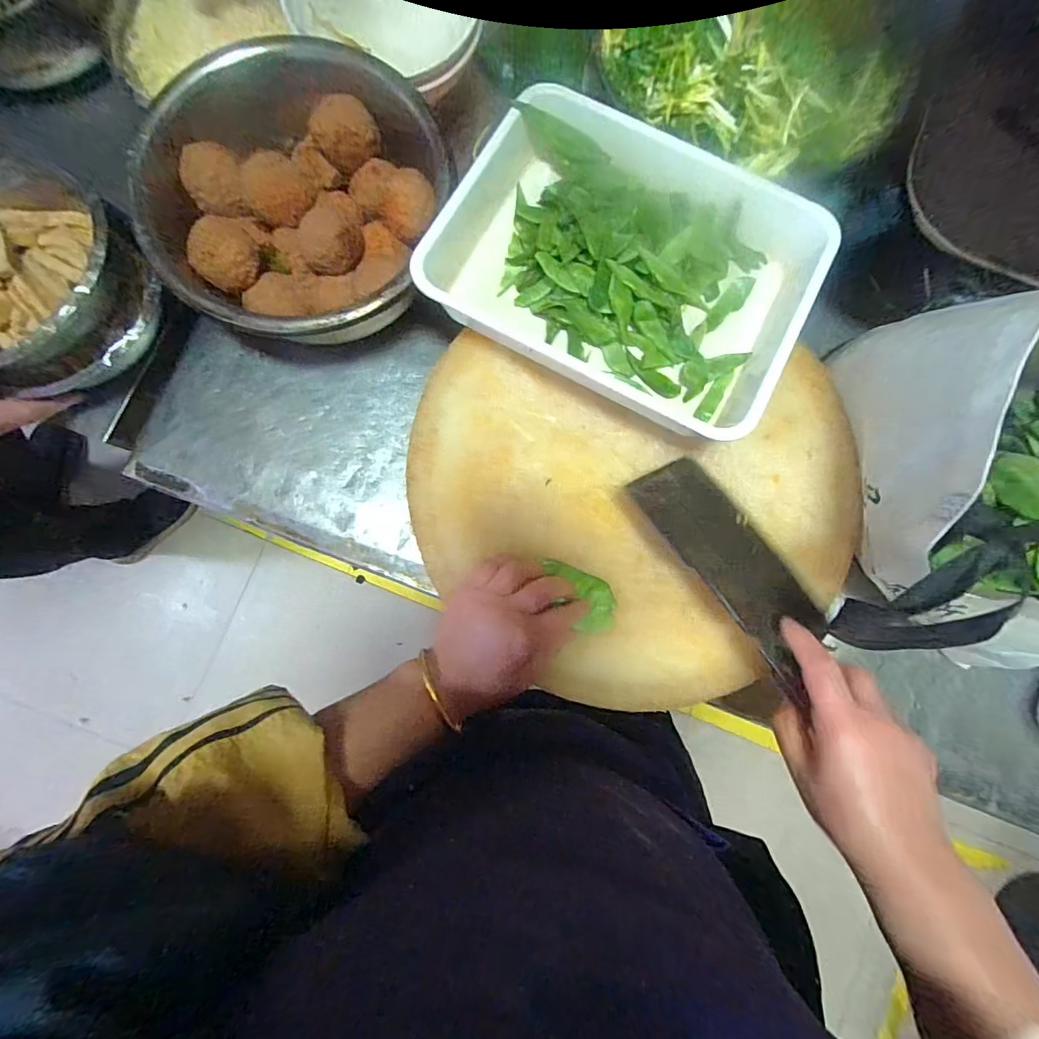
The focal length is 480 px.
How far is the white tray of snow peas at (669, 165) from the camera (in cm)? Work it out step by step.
Edges: (463, 178), (796, 344)
Real span ≈ 33.6 cm
Span in pixels = √((796 − 463)² + (344 − 178)²) = 372 px
Depth = focal length × real span / span in pixels = 480 × 33.6 / 372 = 43.4 cm
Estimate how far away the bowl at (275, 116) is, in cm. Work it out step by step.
Edges: (129, 188), (454, 188)
Real span ≈ 31.1 cm
Span in pixels = 454 − 129 = 325 px
Depth = focal length × real span / span in pixels = 480 × 31.1 / 325 = 45.9 cm
